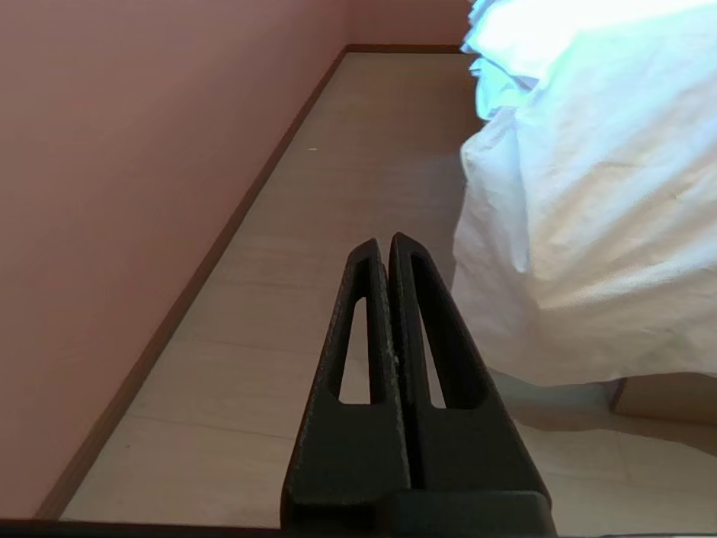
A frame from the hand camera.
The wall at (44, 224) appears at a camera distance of 68.4 cm.
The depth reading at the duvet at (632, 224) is 51.6 cm.
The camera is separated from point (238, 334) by 104.3 cm.
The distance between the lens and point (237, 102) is 133.6 cm.
